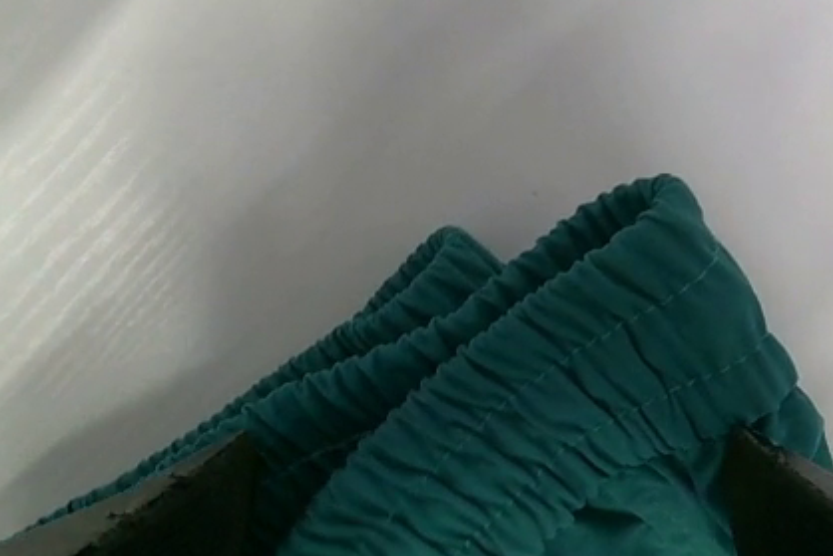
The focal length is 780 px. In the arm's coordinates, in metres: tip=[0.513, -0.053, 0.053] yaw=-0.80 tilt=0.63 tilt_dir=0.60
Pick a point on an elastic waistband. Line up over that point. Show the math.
Elastic waistband: at (551, 389)
Where the gripper would land: (485, 446)
Offset right in the picture ~ 0.012 m
Offset up in the picture ~ 0.011 m
Picture right, in the arm's axes = (cos(yaw), sin(yaw)) = (cos(-0.80), sin(-0.80)) = (0.697, -0.717)
Picture up, in the arm's axes = (-sin(yaw), cos(yaw)) = (0.717, 0.697)
Move = offset right * picture right + offset up * picture up = 0.012 * (0.697, -0.717) + 0.011 * (0.717, 0.697) = (0.016, -0.001) m
Target = tip + move = (0.513, -0.053) + (0.016, -0.001) = (0.529, -0.054) m
Length of the move = sqrt(0.016**2 + (-0.001)**2) = 0.016 m
Lined up to begin with (within 0.02 m)? 0.016 < 0.02, so yes
